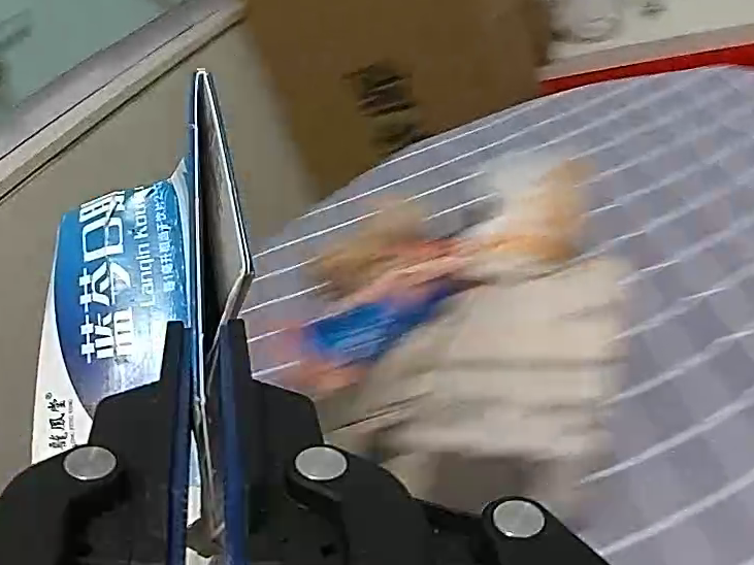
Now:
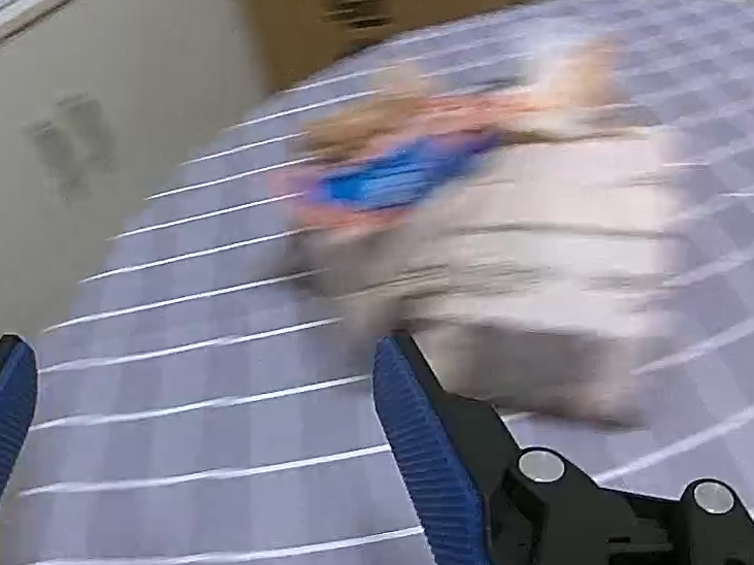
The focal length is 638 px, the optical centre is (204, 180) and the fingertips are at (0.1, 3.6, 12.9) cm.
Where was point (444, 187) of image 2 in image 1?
[407, 334]
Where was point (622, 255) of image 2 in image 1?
[563, 384]
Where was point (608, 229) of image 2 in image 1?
[550, 361]
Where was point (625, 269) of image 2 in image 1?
[566, 396]
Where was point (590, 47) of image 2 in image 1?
[555, 171]
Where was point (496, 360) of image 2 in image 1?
[453, 479]
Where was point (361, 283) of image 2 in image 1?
[342, 420]
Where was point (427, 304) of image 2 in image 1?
[395, 434]
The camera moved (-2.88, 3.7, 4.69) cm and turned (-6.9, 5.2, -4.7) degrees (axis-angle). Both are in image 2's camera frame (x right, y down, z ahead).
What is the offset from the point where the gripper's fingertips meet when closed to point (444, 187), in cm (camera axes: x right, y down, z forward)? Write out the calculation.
In image 1: (407, 334)
Lens distortion: small
With the camera's turn undone = (407, 334) rotated by (6.9, -5.2, 4.7) degrees = (332, 265)
Parallax in x = 332 - 444 = -112 px
Pixels from centre = 332 - 204 = 128 px
Depth = (focal length · move right - pixels from centre · move ahead) / parallax = (638 · (-2.88) - 128 · 4.69) / (-112) = (-1837.44 - 600.32) / (-112) = -2437.76 / (-112) = 21.8 cm
Right of the camera ≈ 8.6 cm
Down from the camera ≈ 0.2 cm
Offset = (right, down, depth) - fingertips = (8.6, 0.2, 21.8) - (0.1, 3.6, 12.9) = (8.5, -3.4, 8.9) cm
If I closed now, would that point be between the fingertips? no
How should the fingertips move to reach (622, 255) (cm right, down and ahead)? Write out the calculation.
In image 1: (563, 384)
Lens distortion: too large to triangulate
Depth by eye ≈ 18.0 cm
Right of the camera ≈ 14.1 cm
Down from the camera ≈ 2.5 cm
Offset = (right, down, depth) - fingertips = (14.1, 2.5, 18.0) - (0.1, 3.6, 12.9) = (14.0, -1.1, 5.1) cm
If I closed now, would that point be between the fingertips? no
